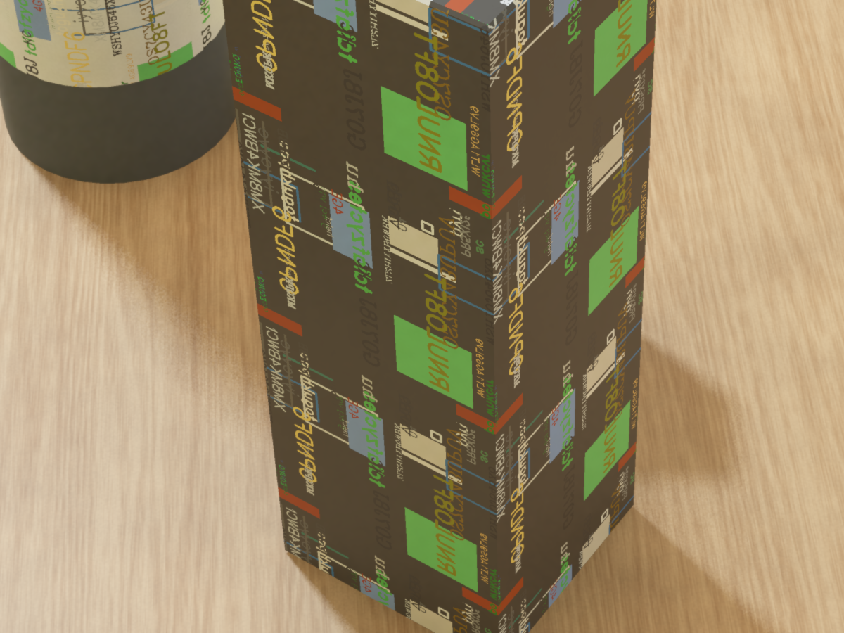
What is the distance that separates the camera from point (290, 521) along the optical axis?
2.215ft

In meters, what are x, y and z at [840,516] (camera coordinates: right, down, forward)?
(0.114, 0.055, 0.690)

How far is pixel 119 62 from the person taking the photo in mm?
755

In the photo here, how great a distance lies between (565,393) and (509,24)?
13.4cm

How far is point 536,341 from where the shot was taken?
0.588 m

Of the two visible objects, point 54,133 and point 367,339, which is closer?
point 367,339

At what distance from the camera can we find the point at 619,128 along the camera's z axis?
1.895 feet

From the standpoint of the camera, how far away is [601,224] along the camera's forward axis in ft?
1.942

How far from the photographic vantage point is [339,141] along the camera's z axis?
55.5cm

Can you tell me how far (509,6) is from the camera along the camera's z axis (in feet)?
1.661

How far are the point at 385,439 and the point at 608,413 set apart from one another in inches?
2.47

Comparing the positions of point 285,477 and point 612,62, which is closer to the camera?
point 612,62

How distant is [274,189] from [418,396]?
6.1 centimetres

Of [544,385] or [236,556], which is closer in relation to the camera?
[544,385]

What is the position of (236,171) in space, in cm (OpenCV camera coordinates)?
(-5.8, -4.5, 79.2)

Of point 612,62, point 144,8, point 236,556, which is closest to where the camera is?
point 612,62

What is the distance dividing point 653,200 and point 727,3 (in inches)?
3.86

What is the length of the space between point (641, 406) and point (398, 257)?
0.557ft

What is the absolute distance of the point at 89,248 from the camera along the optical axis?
771mm

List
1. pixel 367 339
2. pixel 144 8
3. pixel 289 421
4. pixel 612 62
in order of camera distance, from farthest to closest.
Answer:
pixel 144 8, pixel 289 421, pixel 367 339, pixel 612 62

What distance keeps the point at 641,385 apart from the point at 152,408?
5.52 inches

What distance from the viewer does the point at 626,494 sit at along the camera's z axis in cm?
68.5

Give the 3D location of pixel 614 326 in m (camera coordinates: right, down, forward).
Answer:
(0.048, 0.003, 0.626)
